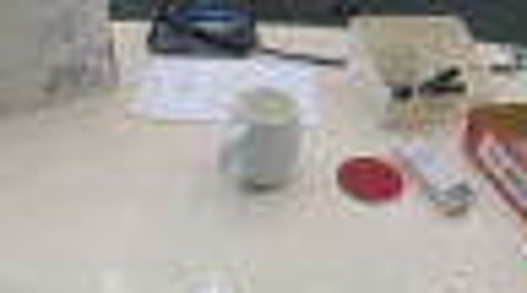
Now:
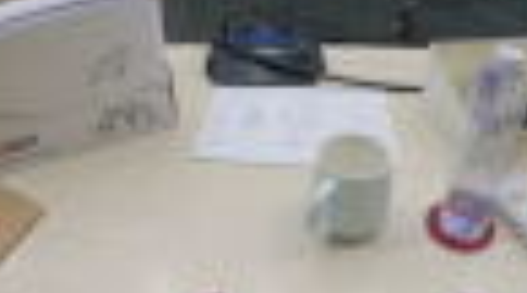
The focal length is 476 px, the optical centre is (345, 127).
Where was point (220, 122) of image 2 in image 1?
[155, 86]
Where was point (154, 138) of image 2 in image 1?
[96, 99]
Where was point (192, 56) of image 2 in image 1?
[136, 29]
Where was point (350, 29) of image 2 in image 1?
[300, 22]
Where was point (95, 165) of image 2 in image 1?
[40, 121]
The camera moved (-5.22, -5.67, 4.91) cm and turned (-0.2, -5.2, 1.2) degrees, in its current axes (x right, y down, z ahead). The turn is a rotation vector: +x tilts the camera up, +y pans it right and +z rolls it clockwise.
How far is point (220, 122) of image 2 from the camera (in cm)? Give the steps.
In image 1: (155, 86)
Lens distortion: too large to triangulate
Depth ≈ 71.8 cm
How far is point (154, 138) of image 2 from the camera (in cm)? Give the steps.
In image 1: (96, 99)
Lens distortion: too large to triangulate
Depth ≈ 67.5 cm
